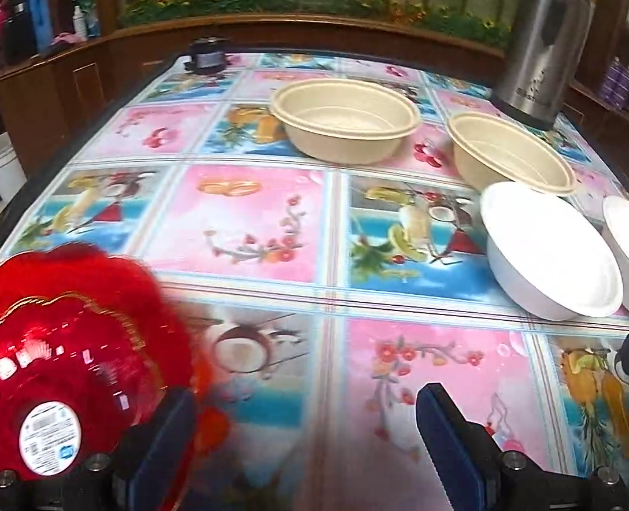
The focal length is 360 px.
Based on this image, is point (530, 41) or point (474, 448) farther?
point (530, 41)

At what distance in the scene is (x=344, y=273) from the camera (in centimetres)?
22.4

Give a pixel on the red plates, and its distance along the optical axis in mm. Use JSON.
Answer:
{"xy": [46, 395], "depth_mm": 141}

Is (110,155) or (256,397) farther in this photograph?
(110,155)

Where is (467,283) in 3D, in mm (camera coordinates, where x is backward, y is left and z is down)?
(-226, -104, 17)

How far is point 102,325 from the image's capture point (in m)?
0.157

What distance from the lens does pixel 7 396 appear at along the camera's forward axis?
0.434 feet

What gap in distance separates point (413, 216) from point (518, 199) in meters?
0.086

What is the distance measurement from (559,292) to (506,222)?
6.9cm

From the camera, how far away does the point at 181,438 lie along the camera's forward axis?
0.085 meters

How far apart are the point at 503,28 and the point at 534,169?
1133mm

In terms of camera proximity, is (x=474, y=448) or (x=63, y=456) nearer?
(x=474, y=448)

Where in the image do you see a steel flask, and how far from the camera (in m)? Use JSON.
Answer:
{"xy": [543, 41], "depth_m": 0.379}

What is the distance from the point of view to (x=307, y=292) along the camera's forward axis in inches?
8.32

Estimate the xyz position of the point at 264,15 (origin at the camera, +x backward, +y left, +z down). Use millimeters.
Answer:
(-992, 159, -811)

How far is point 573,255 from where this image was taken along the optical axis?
228 mm

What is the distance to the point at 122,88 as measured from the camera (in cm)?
113.9

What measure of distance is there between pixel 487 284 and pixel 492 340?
4.7 centimetres

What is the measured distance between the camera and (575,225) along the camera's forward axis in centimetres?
22.5

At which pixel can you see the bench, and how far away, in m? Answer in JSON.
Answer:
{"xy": [265, 238], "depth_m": 0.241}
